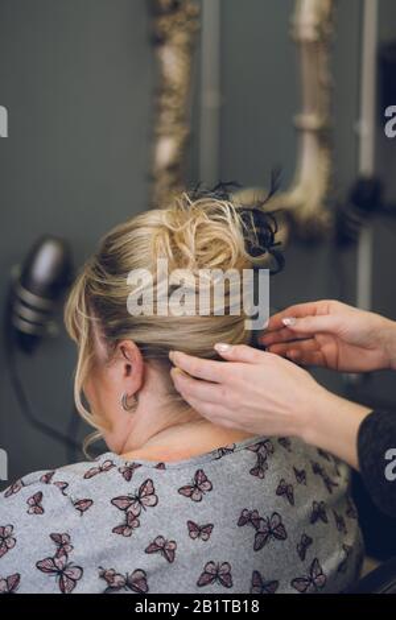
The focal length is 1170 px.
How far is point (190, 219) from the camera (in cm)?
154.1
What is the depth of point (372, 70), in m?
2.172
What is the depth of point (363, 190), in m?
2.226
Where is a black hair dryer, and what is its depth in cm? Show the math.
Pixel: (37, 292)
Edge pixels: (20, 348), (56, 238)
Apparent size = √((56 − 20)² + (348 − 238)²) = 116 px
Real size ≈ 19.0 cm
Distance = focal length × real size ÷ apparent size = 1170 × 19.0 ÷ 116 = 191.6 cm
